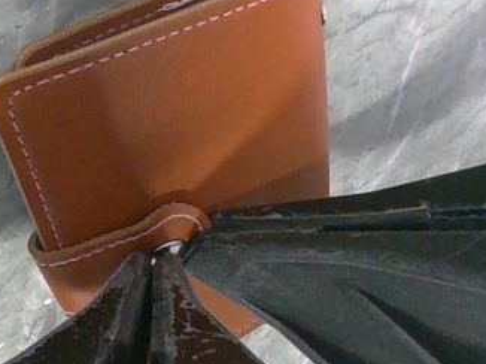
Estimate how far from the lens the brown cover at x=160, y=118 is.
Approximately 0.131 metres.
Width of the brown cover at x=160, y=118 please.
0.072 metres wide.
